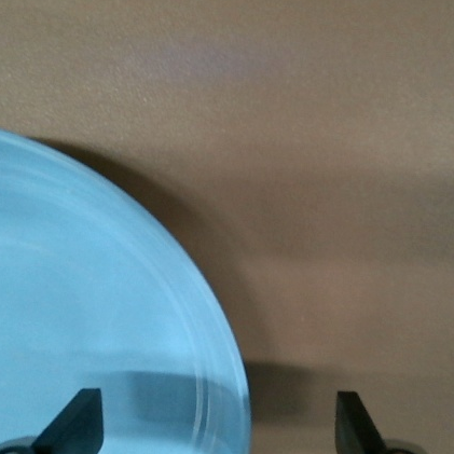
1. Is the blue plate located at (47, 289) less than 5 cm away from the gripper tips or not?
no
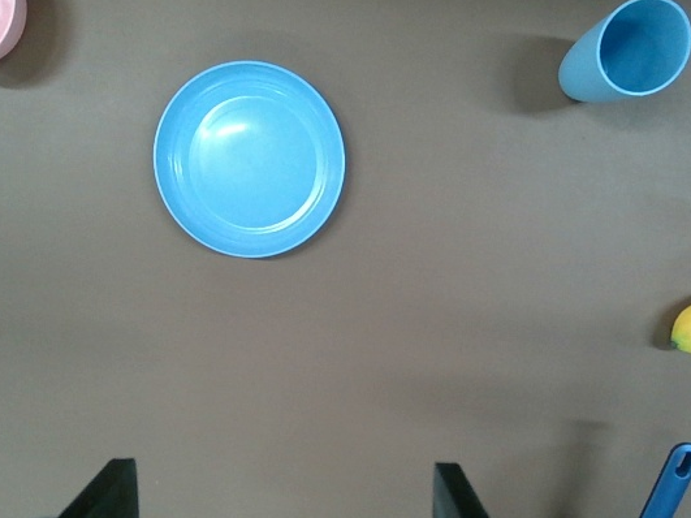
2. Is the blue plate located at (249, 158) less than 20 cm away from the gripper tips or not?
no
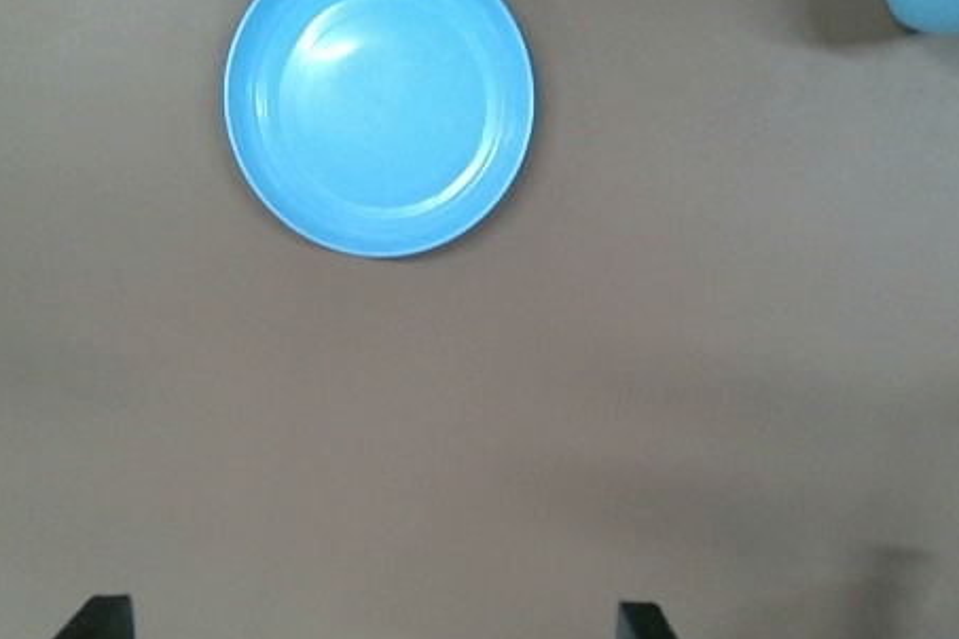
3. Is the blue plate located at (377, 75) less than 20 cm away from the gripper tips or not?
no
